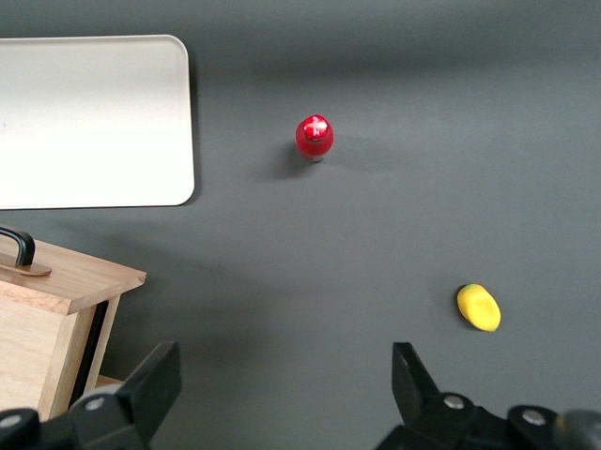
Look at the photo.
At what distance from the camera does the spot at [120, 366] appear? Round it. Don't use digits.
twenty-four inches
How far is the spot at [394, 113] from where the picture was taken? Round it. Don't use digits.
twenty-three inches
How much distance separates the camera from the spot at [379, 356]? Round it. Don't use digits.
twenty-five inches
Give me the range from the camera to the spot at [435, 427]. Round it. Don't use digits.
three inches
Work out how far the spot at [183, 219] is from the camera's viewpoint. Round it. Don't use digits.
twenty-four inches
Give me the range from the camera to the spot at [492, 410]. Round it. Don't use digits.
twenty-five inches
